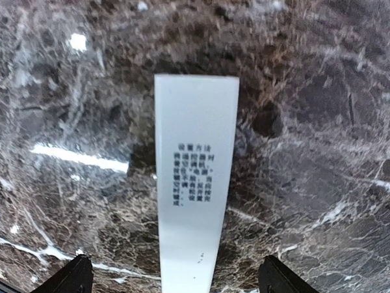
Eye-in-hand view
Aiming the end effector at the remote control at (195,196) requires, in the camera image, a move up.
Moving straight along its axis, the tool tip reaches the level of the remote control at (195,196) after 1.0 cm.
